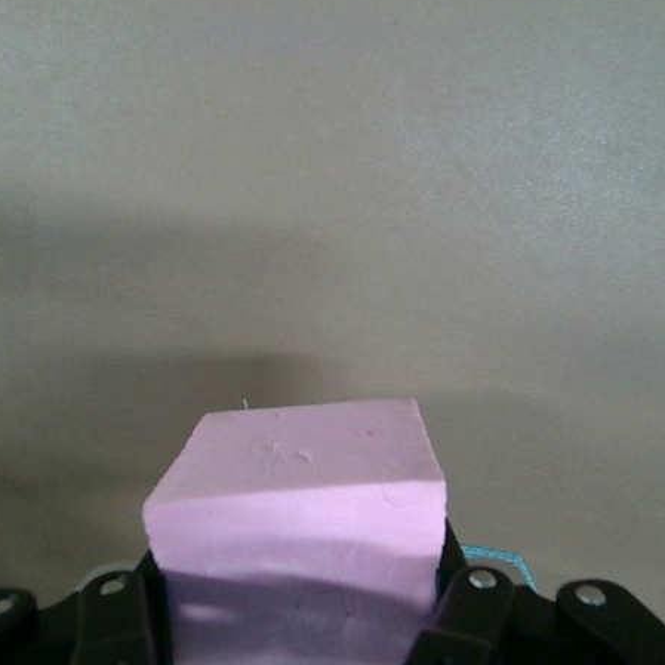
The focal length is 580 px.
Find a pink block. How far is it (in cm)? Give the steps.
Location: (295, 520)
Opposite edges: (147, 532), (443, 532)
Size in the image = 443 - 147 = 296 px
True size: about 6.1 cm
Distance from the camera = focal length * true size / size in the image = 580 * 6.1 / 296 = 12.0 cm
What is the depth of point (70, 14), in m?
0.22
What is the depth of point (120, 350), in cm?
24.8
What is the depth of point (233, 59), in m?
0.23
